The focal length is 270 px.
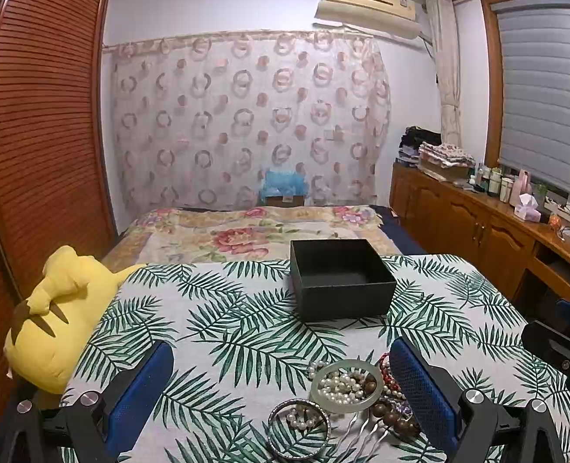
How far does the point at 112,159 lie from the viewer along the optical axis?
1.93 meters

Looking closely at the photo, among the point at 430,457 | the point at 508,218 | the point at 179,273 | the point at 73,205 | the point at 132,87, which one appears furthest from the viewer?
the point at 132,87

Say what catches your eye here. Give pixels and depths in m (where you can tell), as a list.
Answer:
- pale green jade bangle (346,386)
- open black box (341,284)
- worktop (238,317): 0.345 m
- brown louvred wardrobe (21,142)
- metal hair comb (357,439): 0.184 m
- yellow plush toy (60,317): 0.433 m

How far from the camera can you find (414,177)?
1.96 meters

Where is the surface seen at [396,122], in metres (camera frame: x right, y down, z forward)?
(0.976, -0.996, 2.111)

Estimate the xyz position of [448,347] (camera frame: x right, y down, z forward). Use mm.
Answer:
(220, 147, 285)

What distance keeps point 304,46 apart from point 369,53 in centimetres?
54.3

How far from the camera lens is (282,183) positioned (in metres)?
2.17

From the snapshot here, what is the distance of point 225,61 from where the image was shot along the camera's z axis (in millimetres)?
1788

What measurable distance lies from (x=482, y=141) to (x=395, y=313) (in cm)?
201.9

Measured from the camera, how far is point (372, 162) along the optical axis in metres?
2.19

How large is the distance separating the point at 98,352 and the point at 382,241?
1.23 m

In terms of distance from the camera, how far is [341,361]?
9.99 inches

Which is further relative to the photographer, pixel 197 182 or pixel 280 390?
pixel 197 182

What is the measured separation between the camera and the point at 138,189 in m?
2.08

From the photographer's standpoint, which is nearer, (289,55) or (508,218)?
(508,218)

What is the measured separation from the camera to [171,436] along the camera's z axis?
0.18 m

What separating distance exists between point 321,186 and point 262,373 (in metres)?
2.10
